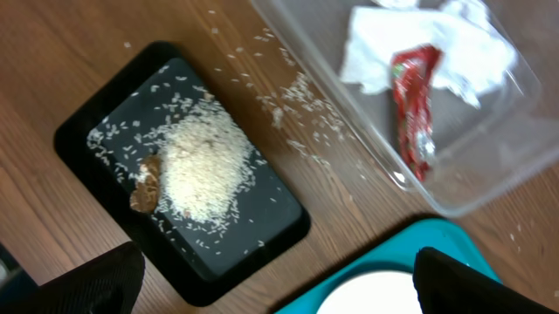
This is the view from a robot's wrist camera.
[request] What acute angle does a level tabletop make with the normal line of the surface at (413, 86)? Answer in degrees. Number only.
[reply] 72
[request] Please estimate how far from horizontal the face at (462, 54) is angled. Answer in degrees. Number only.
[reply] 29
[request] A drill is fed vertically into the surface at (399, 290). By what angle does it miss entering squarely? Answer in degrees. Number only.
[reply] 7
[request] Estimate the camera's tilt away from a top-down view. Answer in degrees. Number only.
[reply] 9
